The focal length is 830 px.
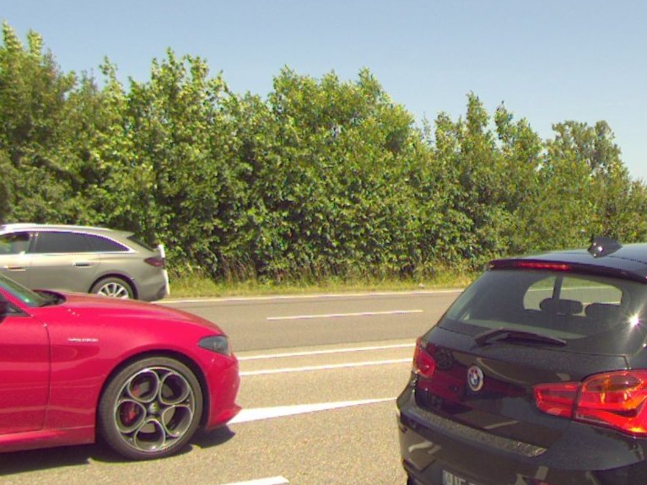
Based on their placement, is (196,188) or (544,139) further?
(544,139)

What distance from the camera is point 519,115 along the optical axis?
2810 cm

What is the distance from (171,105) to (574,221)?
46.7 feet

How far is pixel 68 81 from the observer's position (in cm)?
2184

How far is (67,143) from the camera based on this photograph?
69.8 ft

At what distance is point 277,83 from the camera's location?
23911mm

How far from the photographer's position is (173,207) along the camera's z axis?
22670 millimetres

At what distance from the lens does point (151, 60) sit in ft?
71.7

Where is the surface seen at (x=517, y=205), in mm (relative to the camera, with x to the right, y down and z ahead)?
(6173, -1128, 25902)

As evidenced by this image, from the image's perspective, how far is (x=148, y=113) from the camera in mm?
24064

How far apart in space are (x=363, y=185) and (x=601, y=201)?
11796 millimetres

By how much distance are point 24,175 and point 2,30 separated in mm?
4857

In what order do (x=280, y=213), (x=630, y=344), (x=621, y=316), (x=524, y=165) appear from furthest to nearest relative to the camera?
(x=524, y=165) → (x=280, y=213) → (x=621, y=316) → (x=630, y=344)

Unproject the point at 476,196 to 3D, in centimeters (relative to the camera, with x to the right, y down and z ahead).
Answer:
(496, -143, 2641)

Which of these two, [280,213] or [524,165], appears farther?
[524,165]

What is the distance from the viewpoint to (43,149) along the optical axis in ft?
66.2

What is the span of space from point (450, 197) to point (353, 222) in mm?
4234

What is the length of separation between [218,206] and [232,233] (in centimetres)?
79

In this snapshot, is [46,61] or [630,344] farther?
[46,61]

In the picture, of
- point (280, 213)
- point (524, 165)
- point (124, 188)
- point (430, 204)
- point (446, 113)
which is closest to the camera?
point (124, 188)

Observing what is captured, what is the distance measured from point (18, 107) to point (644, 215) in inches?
795

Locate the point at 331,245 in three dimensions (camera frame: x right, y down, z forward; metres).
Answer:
(0.24, 0.06, 22.43)

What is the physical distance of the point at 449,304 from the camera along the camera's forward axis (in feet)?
12.2
